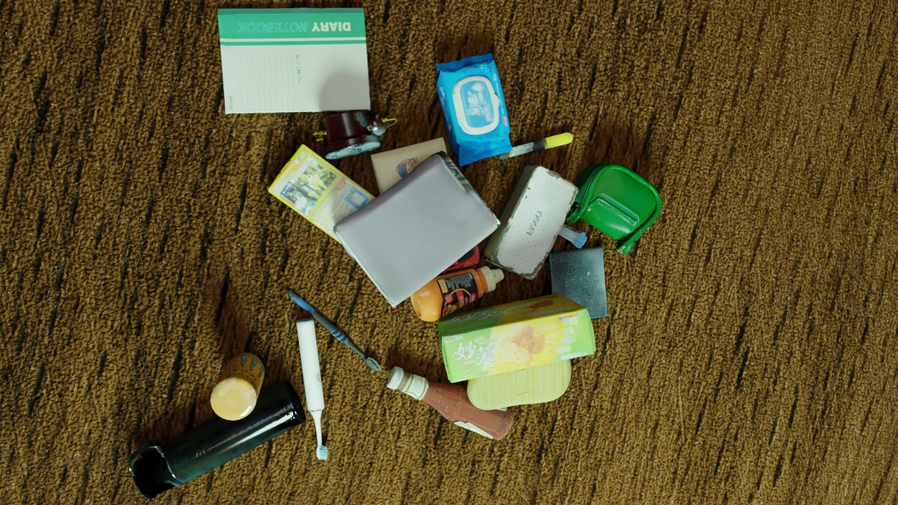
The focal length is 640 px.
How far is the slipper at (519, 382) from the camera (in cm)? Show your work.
Edge pixels: (468, 398), (570, 378)
Real size across the view ≈ 16.3 cm
Size in pixels = √((570 - 468)² + (398 - 378)²) = 104 px
Depth = focal length × real size / size in pixels = 640 × 16.3 / 104 = 100.3 cm
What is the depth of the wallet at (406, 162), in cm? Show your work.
Edge pixels: (373, 168), (447, 150)
Real size across the view ≈ 11.7 cm
Size in pixels = √((447 - 373)² + (168 - 150)²) = 76 px
Depth = focal length × real size / size in pixels = 640 × 11.7 / 76 = 98.5 cm
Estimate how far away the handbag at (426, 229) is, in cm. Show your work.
Edge pixels: (361, 268), (472, 185)
Real size across the view ≈ 20.2 cm
Size in pixels = √((472 - 361)² + (268 - 185)²) = 139 px
Depth = focal length × real size / size in pixels = 640 × 20.2 / 139 = 93.0 cm
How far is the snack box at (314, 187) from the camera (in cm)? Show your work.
Edge pixels: (291, 157), (360, 208)
Real size across the view ≈ 12.8 cm
Size in pixels = √((360 - 291)² + (208 - 157)²) = 86 px
Depth = focal length × real size / size in pixels = 640 × 12.8 / 86 = 95.3 cm
